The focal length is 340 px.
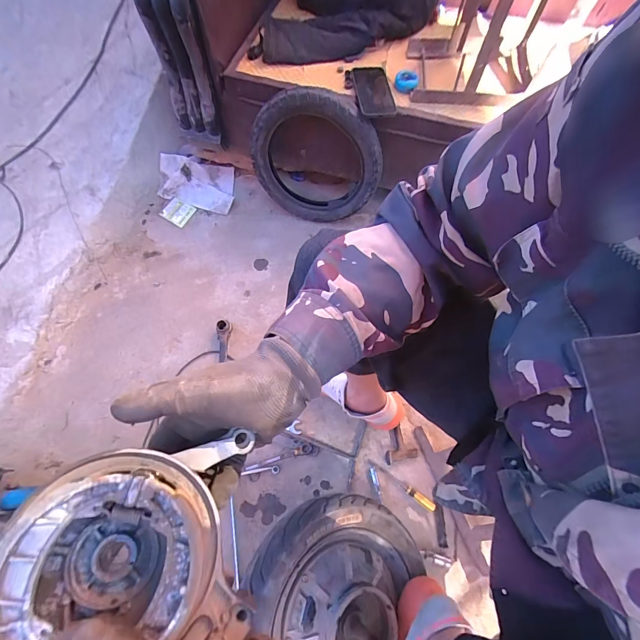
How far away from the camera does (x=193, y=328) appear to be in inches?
36.93

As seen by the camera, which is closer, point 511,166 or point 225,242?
point 511,166

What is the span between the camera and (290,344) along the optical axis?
0.926 feet

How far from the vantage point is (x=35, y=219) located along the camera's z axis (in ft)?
3.075

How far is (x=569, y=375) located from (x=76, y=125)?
52.12 inches

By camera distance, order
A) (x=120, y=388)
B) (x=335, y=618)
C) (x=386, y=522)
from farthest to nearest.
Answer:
(x=120, y=388)
(x=386, y=522)
(x=335, y=618)

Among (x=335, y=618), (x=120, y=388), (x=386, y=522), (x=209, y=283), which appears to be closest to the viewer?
(x=335, y=618)

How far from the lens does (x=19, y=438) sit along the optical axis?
2.726ft

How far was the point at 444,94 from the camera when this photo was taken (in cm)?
78.4

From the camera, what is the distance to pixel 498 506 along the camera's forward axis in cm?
36.0

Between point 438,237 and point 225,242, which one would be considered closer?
point 438,237

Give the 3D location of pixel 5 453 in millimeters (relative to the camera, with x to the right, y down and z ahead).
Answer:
(-749, 319, 820)

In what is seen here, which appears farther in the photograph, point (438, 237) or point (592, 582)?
point (438, 237)

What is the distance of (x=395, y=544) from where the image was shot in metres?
0.639

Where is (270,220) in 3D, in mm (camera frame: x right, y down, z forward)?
(-151, -305, 1054)

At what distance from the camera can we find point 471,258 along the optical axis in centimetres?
32.3

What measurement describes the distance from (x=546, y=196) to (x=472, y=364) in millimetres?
225

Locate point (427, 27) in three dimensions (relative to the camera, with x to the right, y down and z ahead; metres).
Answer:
(0.277, -0.757, 0.890)

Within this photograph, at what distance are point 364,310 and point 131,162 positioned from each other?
38.16 inches

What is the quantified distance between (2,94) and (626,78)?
4.855 ft

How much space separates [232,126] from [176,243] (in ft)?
1.203

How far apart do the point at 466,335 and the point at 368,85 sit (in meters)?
0.698

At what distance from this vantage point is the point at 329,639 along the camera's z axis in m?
0.514
